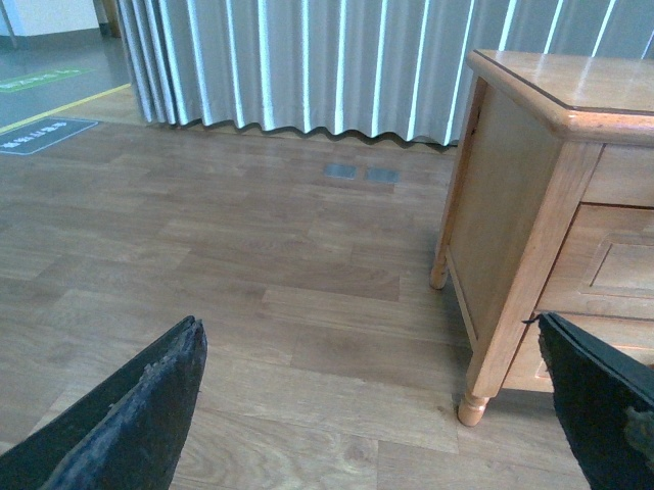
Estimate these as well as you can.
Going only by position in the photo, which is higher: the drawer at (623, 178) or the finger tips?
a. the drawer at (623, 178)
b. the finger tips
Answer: a
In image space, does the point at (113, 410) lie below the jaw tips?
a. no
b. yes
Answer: b
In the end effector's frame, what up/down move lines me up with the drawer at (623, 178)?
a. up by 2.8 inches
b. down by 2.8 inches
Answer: b
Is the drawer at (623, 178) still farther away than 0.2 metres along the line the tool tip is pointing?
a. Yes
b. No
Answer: a
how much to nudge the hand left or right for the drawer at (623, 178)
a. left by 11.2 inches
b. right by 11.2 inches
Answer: b
